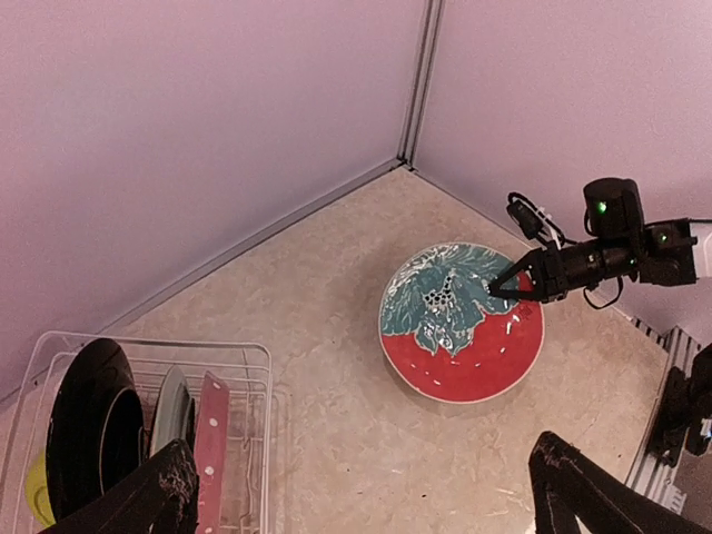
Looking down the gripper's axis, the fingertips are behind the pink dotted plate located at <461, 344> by 33.0 centimeters.
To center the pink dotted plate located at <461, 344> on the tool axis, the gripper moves 13.4 centimeters to the right and 21.4 centimeters down.
